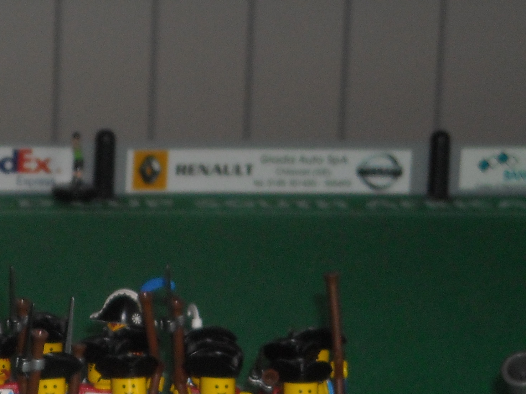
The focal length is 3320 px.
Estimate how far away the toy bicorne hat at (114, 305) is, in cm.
102.0
